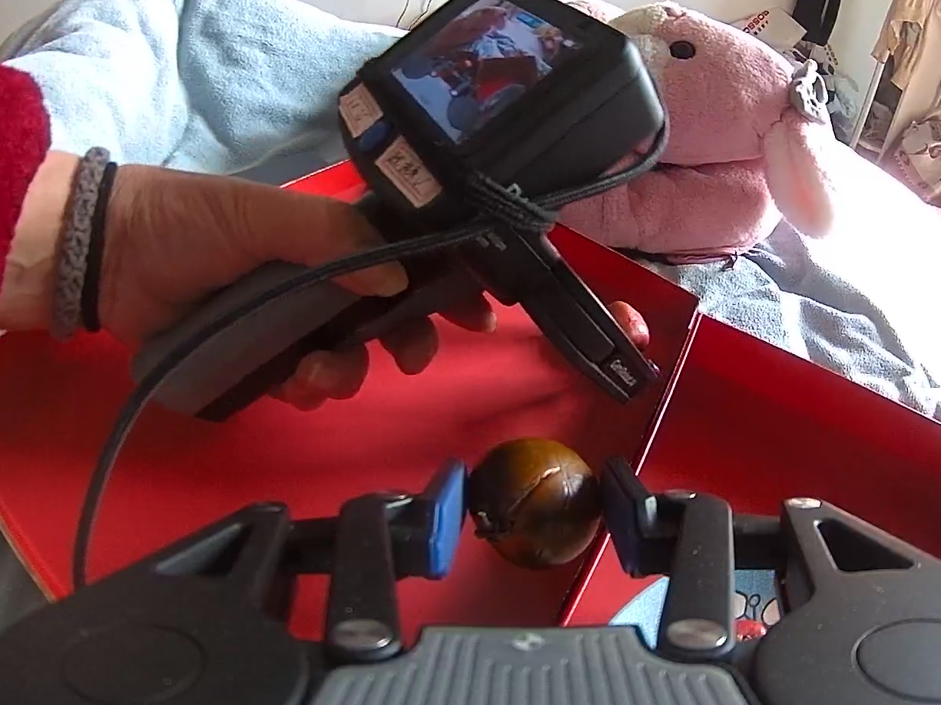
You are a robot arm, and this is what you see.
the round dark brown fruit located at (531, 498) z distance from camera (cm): 13.0
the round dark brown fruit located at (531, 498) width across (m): 0.034
